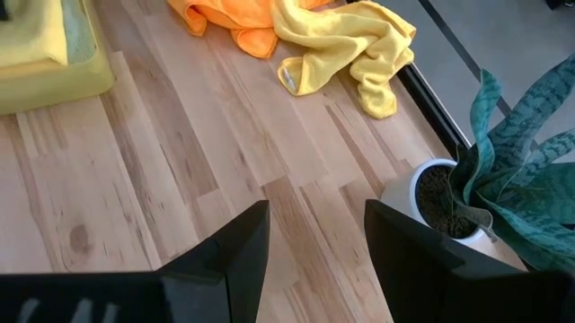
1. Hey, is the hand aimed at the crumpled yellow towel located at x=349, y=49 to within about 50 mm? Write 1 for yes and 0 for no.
0
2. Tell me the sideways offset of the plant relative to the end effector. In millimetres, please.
Right 186 mm
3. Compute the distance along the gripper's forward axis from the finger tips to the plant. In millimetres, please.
166 mm
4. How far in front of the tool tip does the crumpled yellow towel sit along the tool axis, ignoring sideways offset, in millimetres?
333 mm
